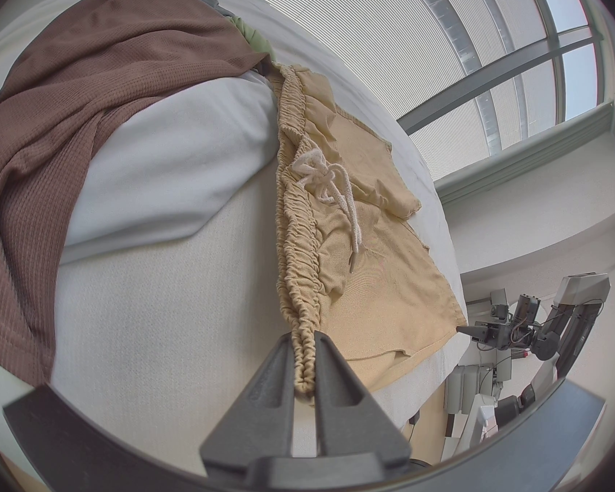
How far is pixel [256, 221] located from pixel [421, 195]?
A: 60.8in
B: 29.0in
C: 13.8in
Answer: B
If I drew a straight line from pixel [463, 179] to pixel [315, 137], how long would it be?
A: 150.5in
B: 290.6in
C: 78.0in
Answer: C
Does pixel [442, 165] or pixel [256, 221] sit farther from the camera?
A: pixel [256, 221]
B: pixel [442, 165]
Answer: B
Of the two, pixel [421, 195] and pixel [463, 179], which one is farther back?
A: pixel [421, 195]
B: pixel [463, 179]
Answer: B
What is the distance between the camera and pixel [315, 137]?
A: 12.1in
B: 6.6in
Answer: B
Find which of pixel [167, 240] and pixel [432, 207] lies farther from the camera.
A: pixel [432, 207]
B: pixel [167, 240]
Answer: A
